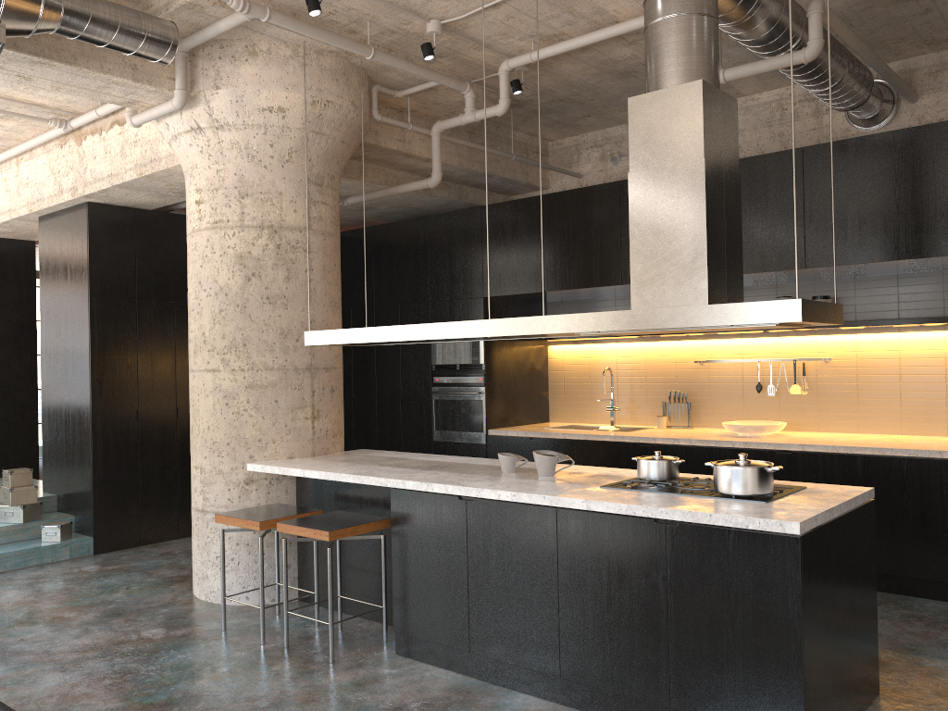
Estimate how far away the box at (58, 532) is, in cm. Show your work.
Opposite edges: (41, 535), (72, 531)
True span ≈ 26.3 cm
Span in pixels = √((72 − 41)² + (535 − 531)²) = 31 px
Focal length ≈ 820 px
Distance = focal length × true span / span in pixels = 820 × 26.3 / 31 = 695.7 cm
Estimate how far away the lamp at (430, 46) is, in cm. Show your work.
Opposite edges: (436, 19), (426, 61)
True span ≈ 28.1 cm
Span in pixels = √((436 − 426)² + (61 − 19)²) = 43 px
Distance = focal length × true span / span in pixels = 820 × 28.1 / 43 = 535.9 cm
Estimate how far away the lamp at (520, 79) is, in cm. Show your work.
Opposite edges: (520, 67), (514, 96)
True span ≈ 21.7 cm
Span in pixels = √((520 − 514)² + (96 − 67)²) = 30 px
Distance = focal length × true span / span in pixels = 820 × 21.7 / 30 = 593.1 cm
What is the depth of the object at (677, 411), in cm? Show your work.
Opposite edges: (677, 390), (677, 426)
True span ≈ 32.1 cm
Span in pixels = 426 − 390 = 36 px
Distance = focal length × true span / span in pixels = 820 × 32.1 / 36 = 731.2 cm
